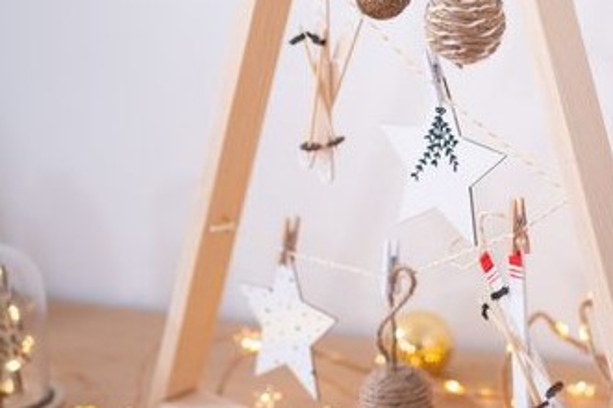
the small white star ornament near (287, 327) distance to camera: 98 cm
Euclidean distance the mini ski ornament near (523, 349) to the small white star ornament near (287, 327): 17 cm
Euclidean the spot at (432, 262)–the spot at (21, 338): 23 cm
Euclidean the spot at (87, 332)–the spot at (104, 8): 20 cm
the mini ski ornament near (523, 349) observed depth: 87 cm
the spot at (104, 8) z distance from camera: 118 cm
